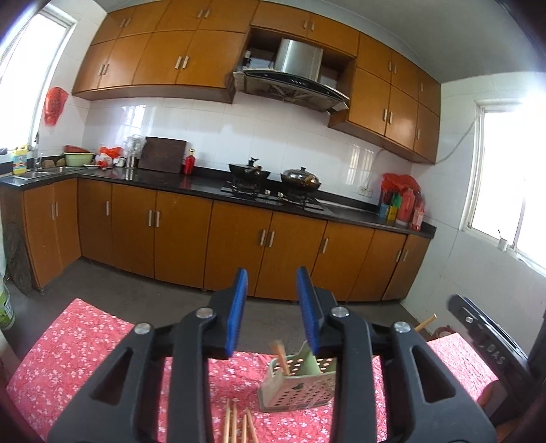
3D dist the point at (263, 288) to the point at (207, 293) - 0.4m
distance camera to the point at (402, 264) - 1.6m
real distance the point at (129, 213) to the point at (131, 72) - 1.2m
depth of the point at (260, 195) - 1.4m
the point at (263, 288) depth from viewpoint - 1.5m
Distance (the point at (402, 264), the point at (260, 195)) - 1.4m
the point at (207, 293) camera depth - 1.5m
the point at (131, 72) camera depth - 1.1m
